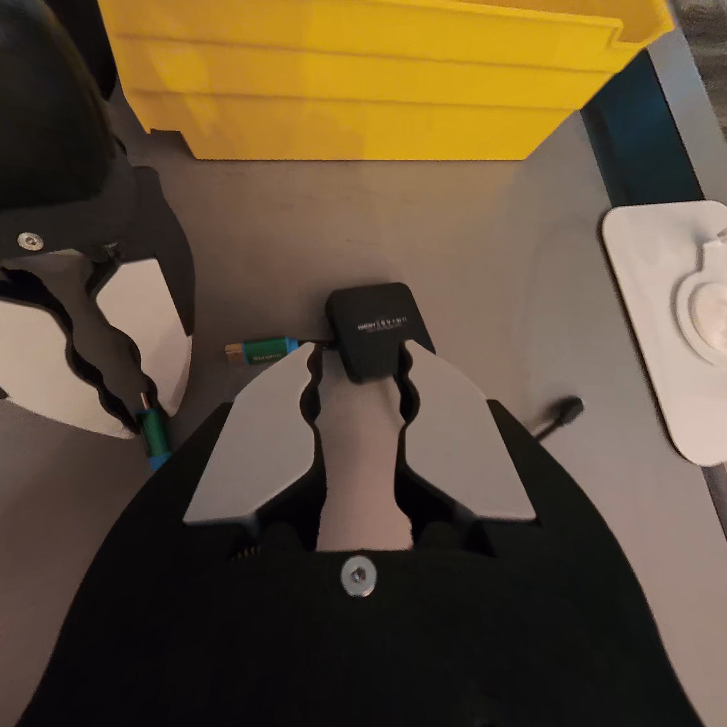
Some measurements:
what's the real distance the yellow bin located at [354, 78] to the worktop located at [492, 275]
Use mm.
155 millimetres
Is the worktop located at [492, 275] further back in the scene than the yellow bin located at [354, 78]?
yes
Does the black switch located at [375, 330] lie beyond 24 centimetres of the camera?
no
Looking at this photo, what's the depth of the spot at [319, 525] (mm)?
186 millimetres
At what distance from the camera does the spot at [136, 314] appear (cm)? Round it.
13 centimetres
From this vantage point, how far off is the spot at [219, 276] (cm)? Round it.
20 centimetres
